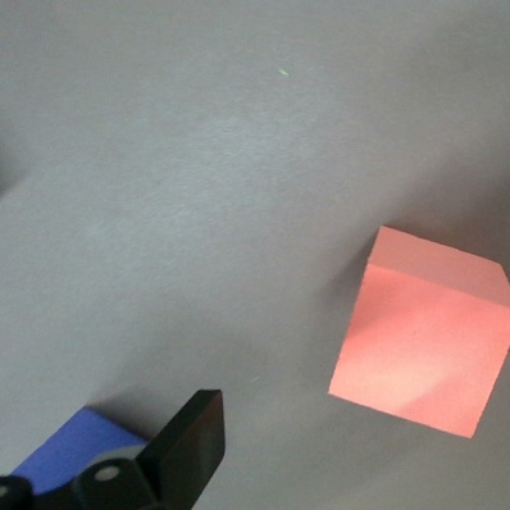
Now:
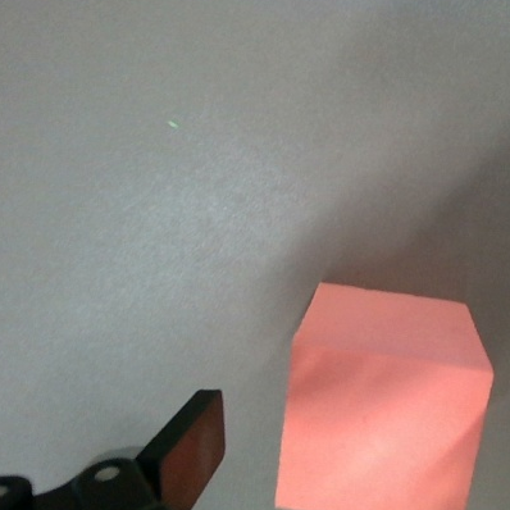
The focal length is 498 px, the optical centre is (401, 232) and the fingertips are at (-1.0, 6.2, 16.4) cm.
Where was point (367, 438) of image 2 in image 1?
[408, 349]
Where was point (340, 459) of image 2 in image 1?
[384, 362]
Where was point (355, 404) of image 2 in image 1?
[404, 320]
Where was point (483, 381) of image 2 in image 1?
out of view
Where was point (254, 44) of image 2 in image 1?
[363, 14]
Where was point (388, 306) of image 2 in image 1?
[437, 253]
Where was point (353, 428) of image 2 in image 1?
[398, 339]
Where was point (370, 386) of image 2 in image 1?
[418, 307]
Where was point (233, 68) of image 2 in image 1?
[342, 33]
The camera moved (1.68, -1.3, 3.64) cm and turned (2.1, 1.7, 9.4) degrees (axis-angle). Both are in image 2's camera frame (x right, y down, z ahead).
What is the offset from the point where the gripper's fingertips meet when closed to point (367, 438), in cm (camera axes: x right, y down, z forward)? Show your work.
Same point in image 1: (408, 349)
Lens distortion: small
Without the rotation = (408, 349) rotated by (-2.1, -1.7, -9.4) degrees = (414, 367)
Parallax in y = 367 - 438 = -71 px
Pixels from centre = 367 - 232 = 135 px
Depth = (focal length × move down - pixels from centre × move ahead) / parallax = (498 × (-1.3) - 135 × 3.64) / (-71) = (-647.4 - 491.4) / (-71) = -1138.8 / (-71) = 16.0 cm
Right of the camera = (x - centre x) × depth / focal length = (367 - 401) × 16.0 / 498 = -1.1 cm
Down from the camera = (y - centre y) × depth / focal length = (438 - 232) × 16.0 / 498 = 6.6 cm
From the fingertips = (right, down, depth) - fingertips = (-1.1, 6.6, 16.0) - (-1.0, 6.2, 16.4) = (-0.1, 0.4, -0.4) cm
Between the fingers? yes
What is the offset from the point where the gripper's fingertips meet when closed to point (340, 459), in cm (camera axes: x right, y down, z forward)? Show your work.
Same point in image 1: (384, 362)
Lens distortion: small
Without the rotation = (384, 362) rotated by (-2.1, -1.7, -9.4) degrees = (392, 384)
Parallax in y = 384 - 459 = -75 px
Pixels from centre = 384 - 232 = 152 px
Depth = (focal length × move down - pixels from centre × move ahead) / parallax = (498 × (-1.3) - 152 × 3.64) / (-75) = (-647.4 - 553.28) / (-75) = -1200.68 / (-75) = 16.0 cm
Right of the camera = (x - centre x) × depth / focal length = (340 - 401) × 16.0 / 498 = -2.0 cm
Down from the camera = (y - centre y) × depth / focal length = (459 - 232) × 16.0 / 498 = 7.3 cm
From the fingertips = (right, down, depth) - fingertips = (-2.0, 7.3, 16.0) - (-1.0, 6.2, 16.4) = (-1.0, 1.1, -0.4) cm
Between the fingers? maybe
